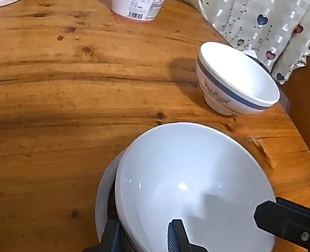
Query: At what distance from the camera does the spot at (194, 53) appear in centimeters? Format: JSON
Result: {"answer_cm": 39.4}
Query: closer one? the spot at (233, 155) / the spot at (139, 194)
Format: JSON
Result: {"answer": "spot at (139, 194)"}
Query: What's the depth of the white bowl at (194, 193) in this frame in centimeters? Format: JSON
Result: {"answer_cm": 17.0}
Query: Depth to the spot at (163, 71), please. Use centimeters. Format: JSON
Result: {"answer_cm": 32.1}
Query: i need the depth for the spot at (223, 60)
Use centimeters. Format: JSON
Result: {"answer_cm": 30.5}
Query: Which of the spot at (90, 184) and the spot at (294, 171) is the camera farther from? Format: JSON
Result: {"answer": "spot at (294, 171)"}
